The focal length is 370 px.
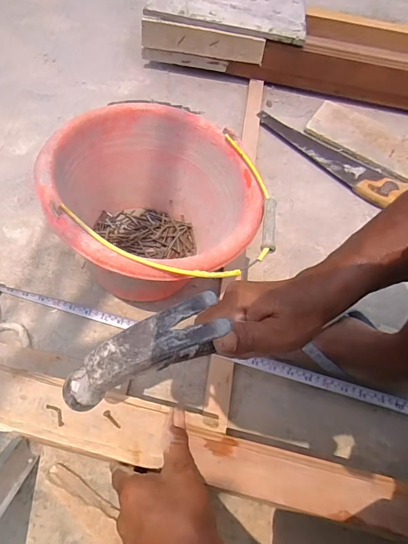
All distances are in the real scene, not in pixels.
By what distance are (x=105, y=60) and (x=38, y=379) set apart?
83.2 cm

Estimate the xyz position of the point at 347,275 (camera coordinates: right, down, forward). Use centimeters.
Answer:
(12.4, 0.0, 34.3)

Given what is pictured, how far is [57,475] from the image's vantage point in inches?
17.64

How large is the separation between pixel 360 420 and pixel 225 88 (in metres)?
0.76

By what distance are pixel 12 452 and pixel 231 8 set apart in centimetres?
94.6

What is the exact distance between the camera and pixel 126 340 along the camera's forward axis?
22.1cm

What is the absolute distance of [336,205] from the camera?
2.478 feet

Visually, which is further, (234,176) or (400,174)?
(400,174)

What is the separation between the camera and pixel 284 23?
0.80 meters

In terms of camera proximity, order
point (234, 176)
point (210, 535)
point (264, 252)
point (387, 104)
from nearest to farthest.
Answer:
point (210, 535), point (264, 252), point (234, 176), point (387, 104)

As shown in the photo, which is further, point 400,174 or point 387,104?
point 387,104

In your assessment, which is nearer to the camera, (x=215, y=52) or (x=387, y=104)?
(x=215, y=52)

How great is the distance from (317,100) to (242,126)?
0.22 metres

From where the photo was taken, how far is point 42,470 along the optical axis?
45.9cm

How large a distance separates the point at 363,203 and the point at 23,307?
659 mm

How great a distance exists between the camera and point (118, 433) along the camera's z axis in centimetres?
37.5

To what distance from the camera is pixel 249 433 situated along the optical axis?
1.726ft

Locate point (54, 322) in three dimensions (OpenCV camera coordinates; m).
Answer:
(-0.229, 0.075, 0.542)

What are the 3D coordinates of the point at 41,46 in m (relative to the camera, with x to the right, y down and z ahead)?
(-0.426, -0.594, 0.859)

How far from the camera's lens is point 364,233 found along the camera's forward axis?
1.200 feet

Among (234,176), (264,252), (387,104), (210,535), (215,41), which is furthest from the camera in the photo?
(387,104)

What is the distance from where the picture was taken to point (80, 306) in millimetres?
544

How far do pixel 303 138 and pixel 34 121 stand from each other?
0.60 m
